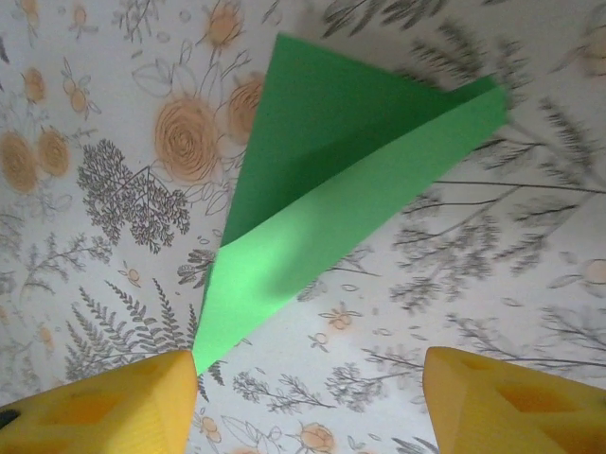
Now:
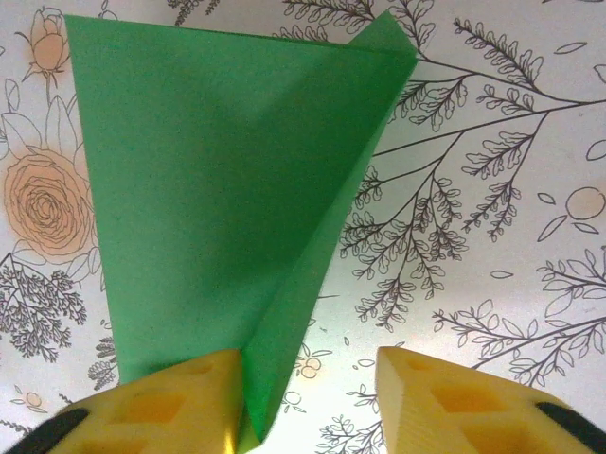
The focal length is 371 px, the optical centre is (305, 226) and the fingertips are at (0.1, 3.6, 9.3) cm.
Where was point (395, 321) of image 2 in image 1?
[417, 309]
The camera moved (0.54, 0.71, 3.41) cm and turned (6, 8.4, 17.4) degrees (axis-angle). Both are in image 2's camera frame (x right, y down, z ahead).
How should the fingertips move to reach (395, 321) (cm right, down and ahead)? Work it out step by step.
In image 1: (417, 309)
Lens distortion: small
Corrected for the turn = (417, 309) rotated by (-6, -8.4, -17.4) degrees = (387, 317)
Shift in x = 387 − 395 = -8 px, too small to triangulate
Estimated depth ≈ 11.6 cm
Right of the camera = (x − centre x) × depth / focal length = (395 − 305) × 11.6 / 371 = 2.8 cm
Down from the camera = (y − centre y) × depth / focal length = (321 − 226) × 11.6 / 371 = 3.0 cm
Offset = (right, down, depth) − fingertips = (2.8, 3.0, 11.6) − (0.1, 3.6, 9.3) = (2.7, -0.6, 2.3) cm
Would closing now pinch that exact spot? no
